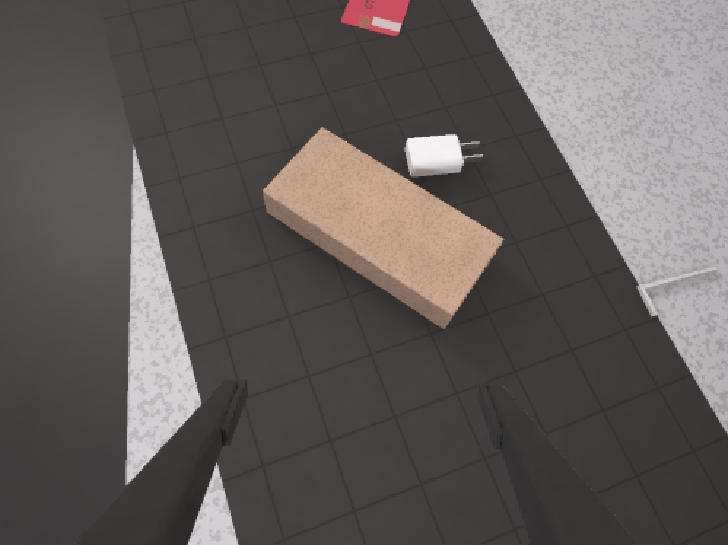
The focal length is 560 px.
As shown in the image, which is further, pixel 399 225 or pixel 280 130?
pixel 280 130

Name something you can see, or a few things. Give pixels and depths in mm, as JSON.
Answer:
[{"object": "charger", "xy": [438, 155], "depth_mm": 438}, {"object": "box", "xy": [381, 226], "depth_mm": 394}, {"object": "hex key", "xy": [665, 281], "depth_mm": 418}]

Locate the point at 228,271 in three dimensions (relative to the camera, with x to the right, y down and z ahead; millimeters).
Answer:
(-99, -1, 408)

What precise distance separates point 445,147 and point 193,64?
230mm

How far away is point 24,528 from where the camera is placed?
0.920 metres

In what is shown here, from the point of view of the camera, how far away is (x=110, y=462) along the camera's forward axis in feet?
3.172

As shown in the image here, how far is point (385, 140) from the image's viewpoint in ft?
1.518

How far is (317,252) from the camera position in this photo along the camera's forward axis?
1.372 ft

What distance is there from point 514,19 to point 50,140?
3.545 feet

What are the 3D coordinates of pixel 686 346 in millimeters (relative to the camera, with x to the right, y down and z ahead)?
(237, 54, 403)

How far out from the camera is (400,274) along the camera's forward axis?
380 mm

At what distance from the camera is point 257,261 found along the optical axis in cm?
41.3

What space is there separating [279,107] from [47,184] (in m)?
0.927

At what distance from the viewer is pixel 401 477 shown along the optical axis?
357 millimetres

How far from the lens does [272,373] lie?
380 mm

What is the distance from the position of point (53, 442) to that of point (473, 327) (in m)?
0.886
